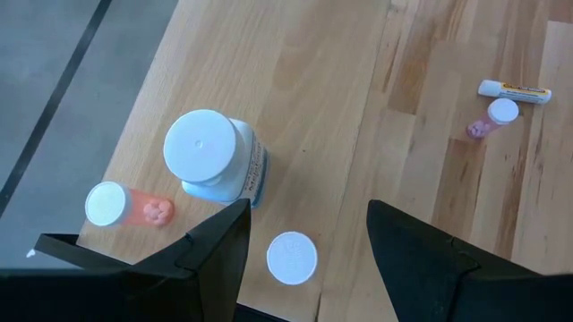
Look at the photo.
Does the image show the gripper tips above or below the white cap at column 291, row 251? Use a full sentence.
In the image, the gripper tips are above the white cap at column 291, row 251.
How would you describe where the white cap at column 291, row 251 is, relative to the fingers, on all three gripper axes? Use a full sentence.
Seen from the gripper's frame, the fingertips reach the white cap at column 291, row 251 by moving 0.9cm left, 3.8cm down and 2.8cm forward.
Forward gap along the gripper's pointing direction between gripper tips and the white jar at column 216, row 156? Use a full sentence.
For the fingertips to be even with the white jar at column 216, row 156, the arm must advance 4.0cm.
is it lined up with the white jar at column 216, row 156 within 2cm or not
no
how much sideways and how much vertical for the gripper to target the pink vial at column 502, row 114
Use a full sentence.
The in-plane displacement between the gripper axis and the pink vial at column 502, row 114 amounts to 21.1cm right and 0.1cm up.
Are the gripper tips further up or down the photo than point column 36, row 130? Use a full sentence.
The gripper tips are further down in the photo.
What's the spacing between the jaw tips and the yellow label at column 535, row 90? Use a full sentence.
The yellow label at column 535, row 90 is located 38.4cm from the end effector's fingertips.
